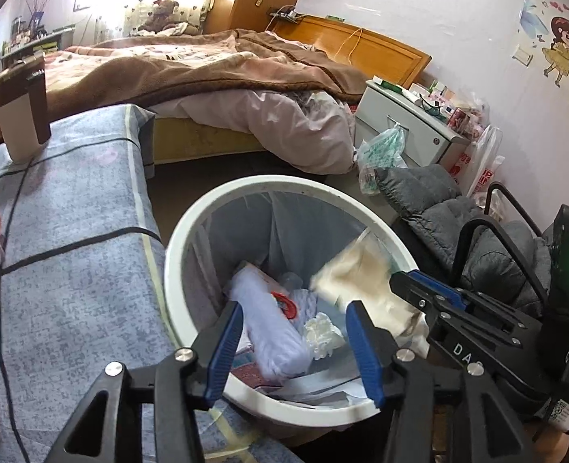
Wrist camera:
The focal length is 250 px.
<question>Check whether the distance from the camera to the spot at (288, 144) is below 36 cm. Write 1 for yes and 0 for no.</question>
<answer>0</answer>
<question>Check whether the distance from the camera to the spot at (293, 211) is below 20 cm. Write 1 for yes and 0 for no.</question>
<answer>0</answer>
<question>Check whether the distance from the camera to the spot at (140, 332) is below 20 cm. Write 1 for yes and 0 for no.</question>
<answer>1</answer>
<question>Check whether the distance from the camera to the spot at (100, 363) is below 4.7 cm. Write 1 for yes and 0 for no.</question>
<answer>0</answer>
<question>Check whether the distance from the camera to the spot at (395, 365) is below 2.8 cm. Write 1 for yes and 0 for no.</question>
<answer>0</answer>
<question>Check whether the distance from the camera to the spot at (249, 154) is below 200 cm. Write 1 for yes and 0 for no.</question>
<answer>1</answer>
